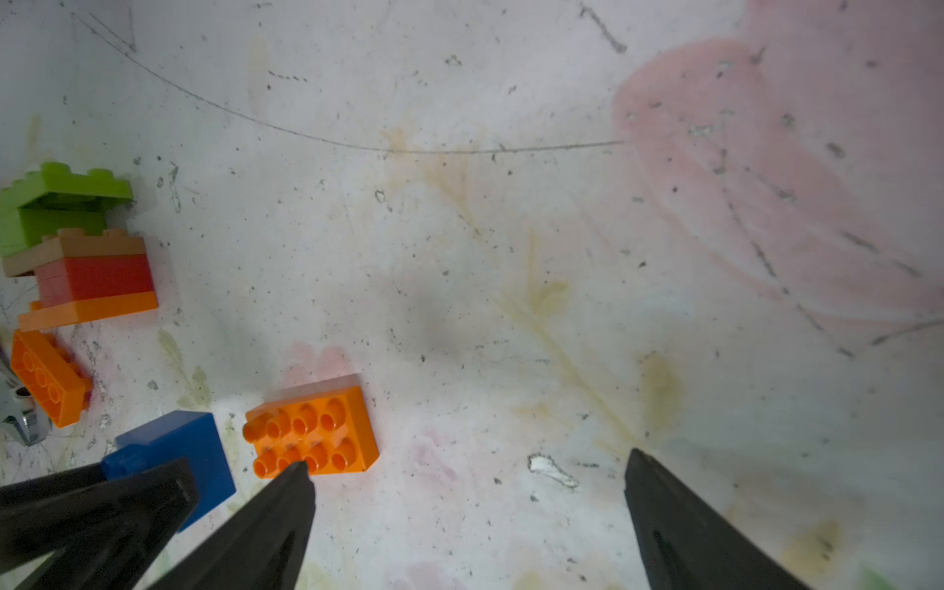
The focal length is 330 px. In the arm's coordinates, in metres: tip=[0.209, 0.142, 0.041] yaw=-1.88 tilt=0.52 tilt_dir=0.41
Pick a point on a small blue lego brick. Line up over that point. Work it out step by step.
Small blue lego brick: at (182, 433)
Spot straight below the gripper: (498, 426)
Offset right in the picture ≈ -0.105 m
Offset up in the picture ≈ -0.001 m
Picture right, in the arm's axes = (cos(yaw), sin(yaw)) = (cos(-1.88), sin(-1.88)) = (-0.304, -0.953)
Picture up, in the arm's axes = (-sin(yaw), cos(yaw)) = (0.953, -0.304)
Move = offset right * picture right + offset up * picture up = -0.105 * (-0.304, -0.953) + (-0.001) * (0.953, -0.304) = (0.031, 0.100) m
Goal = tip + move = (0.209, 0.142) + (0.031, 0.100) = (0.240, 0.242) m
Length of the move = sqrt(0.031^2 + 0.100^2) = 0.105 m
Lined up to begin with (within 0.02 m)? 0.105 >= 0.02, so no
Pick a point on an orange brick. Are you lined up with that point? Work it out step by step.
Orange brick: at (312, 428)
Spot straight below the gripper: (498, 426)
Offset right in the picture ≈ -0.080 m
Offset up in the picture ≈ -0.010 m
Picture right, in the arm's axes = (cos(yaw), sin(yaw)) = (cos(-1.88), sin(-1.88)) = (-0.304, -0.953)
Picture up, in the arm's axes = (-sin(yaw), cos(yaw)) = (0.953, -0.304)
Move = offset right * picture right + offset up * picture up = -0.080 * (-0.304, -0.953) + (-0.010) * (0.953, -0.304) = (0.015, 0.079) m
Goal = tip + move = (0.209, 0.142) + (0.015, 0.079) = (0.224, 0.221) m
Length of the move = sqrt(0.015^2 + 0.079^2) = 0.080 m
Lined up (within 0.02 m)? 0.080 >= 0.02, so no
